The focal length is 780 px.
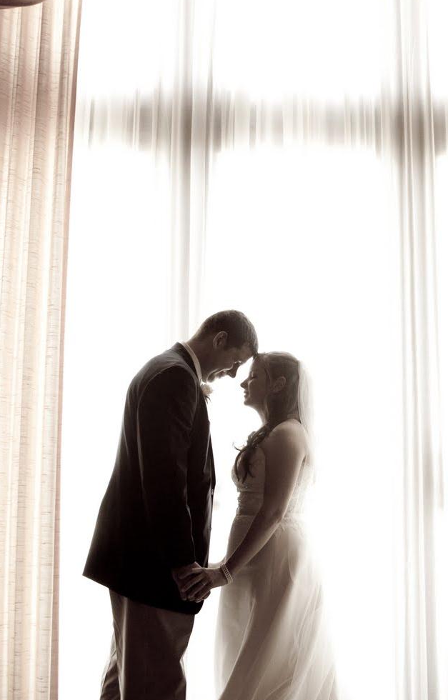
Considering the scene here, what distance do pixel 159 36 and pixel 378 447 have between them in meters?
1.76

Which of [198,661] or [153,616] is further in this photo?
[198,661]

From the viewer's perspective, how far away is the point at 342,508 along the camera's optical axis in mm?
2777

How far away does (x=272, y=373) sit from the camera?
2450 millimetres

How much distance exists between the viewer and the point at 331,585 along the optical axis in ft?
7.92

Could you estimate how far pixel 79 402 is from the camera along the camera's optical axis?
2.87m

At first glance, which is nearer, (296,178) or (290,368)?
(290,368)

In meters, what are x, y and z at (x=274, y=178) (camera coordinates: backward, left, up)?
(-2.98, -0.19, 0.65)

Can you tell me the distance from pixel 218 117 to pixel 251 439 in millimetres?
1311

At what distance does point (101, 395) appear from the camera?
9.34 feet

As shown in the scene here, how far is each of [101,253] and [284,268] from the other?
680 mm

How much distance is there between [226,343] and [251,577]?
719 mm

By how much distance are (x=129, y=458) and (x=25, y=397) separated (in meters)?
0.58

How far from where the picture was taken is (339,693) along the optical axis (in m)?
2.18

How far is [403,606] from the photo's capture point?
8.86 ft

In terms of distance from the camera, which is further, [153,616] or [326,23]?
[326,23]

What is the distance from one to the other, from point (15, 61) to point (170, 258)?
96 cm

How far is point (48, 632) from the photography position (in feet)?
8.77

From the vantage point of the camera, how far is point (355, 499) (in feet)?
9.13

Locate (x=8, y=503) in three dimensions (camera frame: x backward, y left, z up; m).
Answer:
(-2.76, 0.76, -0.54)

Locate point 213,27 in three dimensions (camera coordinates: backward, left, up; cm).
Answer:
(-303, 3, 122)
